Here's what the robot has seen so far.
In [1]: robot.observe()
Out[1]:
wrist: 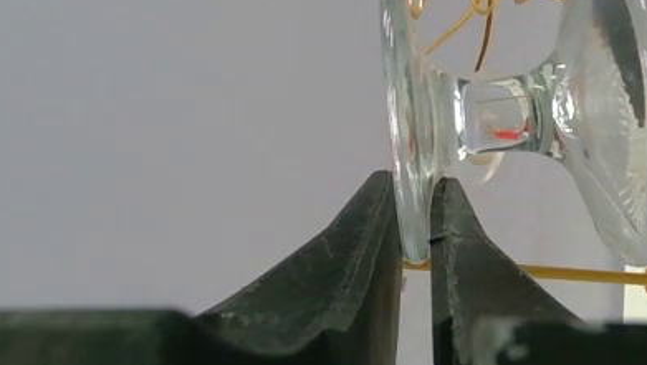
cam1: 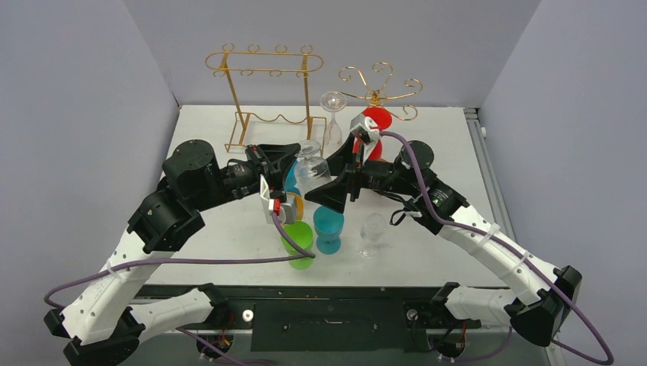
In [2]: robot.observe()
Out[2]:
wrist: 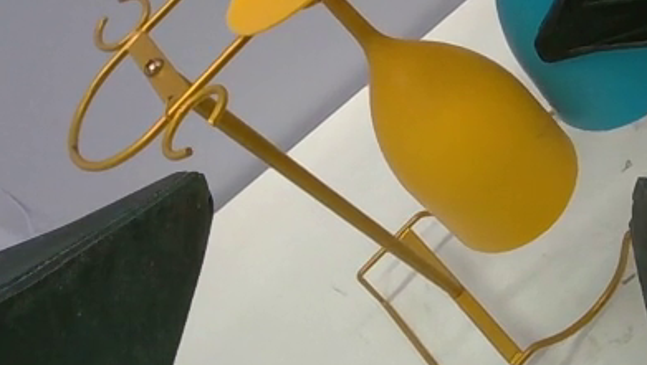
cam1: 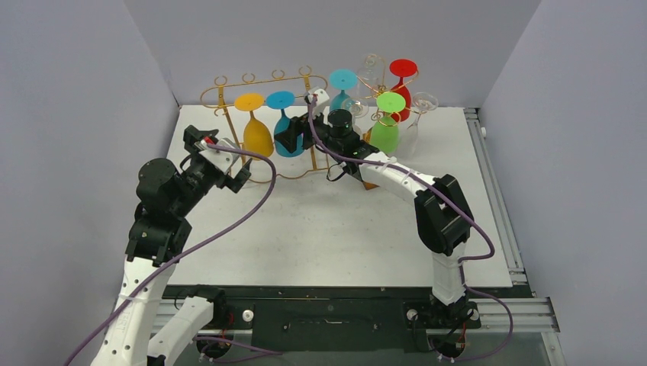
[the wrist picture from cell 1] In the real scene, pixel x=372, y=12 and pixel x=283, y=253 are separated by 26.5 cm, point to point.
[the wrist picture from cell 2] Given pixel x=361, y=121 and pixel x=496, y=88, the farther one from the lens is pixel x=361, y=121.
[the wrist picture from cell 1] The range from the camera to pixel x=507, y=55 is 79.2 cm.
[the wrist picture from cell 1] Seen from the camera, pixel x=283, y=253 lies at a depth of 71.4 cm.
